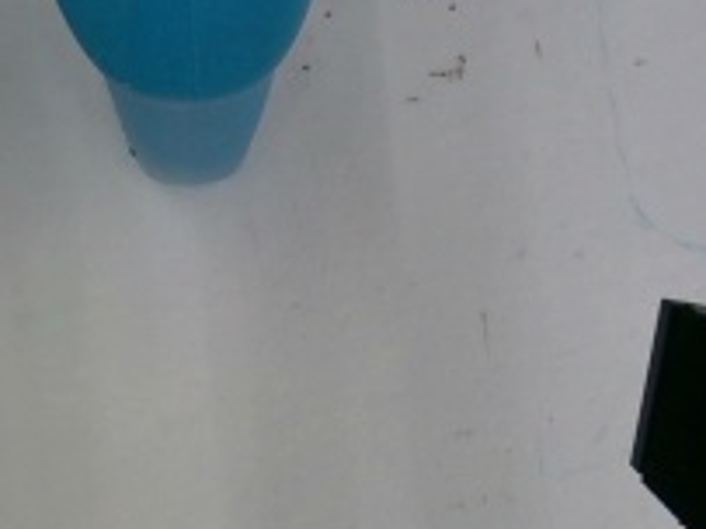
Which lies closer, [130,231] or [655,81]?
[130,231]

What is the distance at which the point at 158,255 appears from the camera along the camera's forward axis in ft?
0.891

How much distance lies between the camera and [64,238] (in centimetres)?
26.4

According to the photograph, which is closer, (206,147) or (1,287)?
(206,147)

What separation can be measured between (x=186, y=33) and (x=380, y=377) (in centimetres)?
18.6

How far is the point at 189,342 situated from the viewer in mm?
273

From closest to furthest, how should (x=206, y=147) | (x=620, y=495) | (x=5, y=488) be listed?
(x=206, y=147) → (x=5, y=488) → (x=620, y=495)

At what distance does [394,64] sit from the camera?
0.958ft

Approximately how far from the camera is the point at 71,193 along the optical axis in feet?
0.871

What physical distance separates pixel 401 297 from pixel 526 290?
48mm

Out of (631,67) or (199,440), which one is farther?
(631,67)

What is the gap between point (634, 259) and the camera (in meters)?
0.310

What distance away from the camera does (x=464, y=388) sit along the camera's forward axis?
29.5 centimetres

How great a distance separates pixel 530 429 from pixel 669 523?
0.212 feet

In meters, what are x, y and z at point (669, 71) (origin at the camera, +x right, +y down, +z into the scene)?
(0.117, -0.073, 0.314)

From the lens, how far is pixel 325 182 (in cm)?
28.6

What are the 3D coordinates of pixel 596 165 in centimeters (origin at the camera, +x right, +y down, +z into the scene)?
(8.9, -3.7, 30.7)

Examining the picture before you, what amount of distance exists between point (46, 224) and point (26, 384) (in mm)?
60

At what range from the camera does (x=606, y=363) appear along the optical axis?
0.307 meters

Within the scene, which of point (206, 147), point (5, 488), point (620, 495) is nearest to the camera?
point (206, 147)

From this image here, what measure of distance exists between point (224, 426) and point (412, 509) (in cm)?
7.7

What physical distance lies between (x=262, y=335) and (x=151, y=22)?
17.0 centimetres

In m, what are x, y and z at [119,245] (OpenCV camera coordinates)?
(-0.085, -0.007, 0.269)
